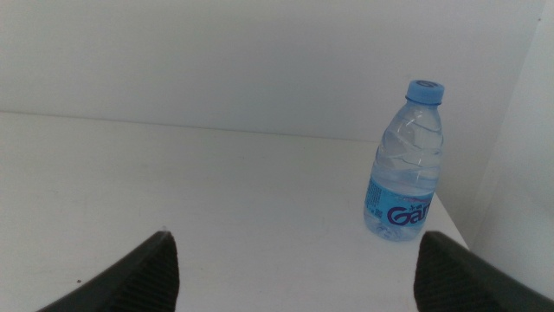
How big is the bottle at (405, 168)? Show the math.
Actual size ≈ 16.4 cm
Edge pixels: (389, 239), (426, 82)
Size in pixels = √((426 − 389)² + (239 − 82)²) = 161 px
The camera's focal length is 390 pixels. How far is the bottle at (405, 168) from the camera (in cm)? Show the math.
Distance = focal length × actual size ÷ size in pixels = 390 × 16.4 ÷ 161 = 39.7 cm
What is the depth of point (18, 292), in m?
0.316
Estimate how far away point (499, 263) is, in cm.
56.4
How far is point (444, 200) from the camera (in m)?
0.681
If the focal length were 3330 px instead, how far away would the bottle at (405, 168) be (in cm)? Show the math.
Distance = focal length × actual size ÷ size in pixels = 3330 × 16.4 ÷ 161 = 339.2 cm
